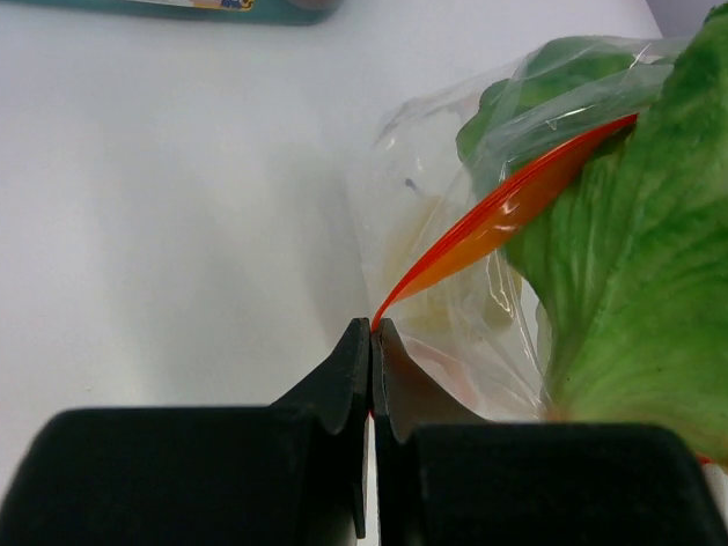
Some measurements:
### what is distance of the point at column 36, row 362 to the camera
roughly 255 mm

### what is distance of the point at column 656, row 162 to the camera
roughly 92 mm

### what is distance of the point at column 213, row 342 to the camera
roughly 292 mm

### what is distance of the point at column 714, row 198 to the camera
roughly 85 mm

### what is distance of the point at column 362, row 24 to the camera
roughly 391 mm

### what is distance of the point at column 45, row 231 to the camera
roughly 271 mm

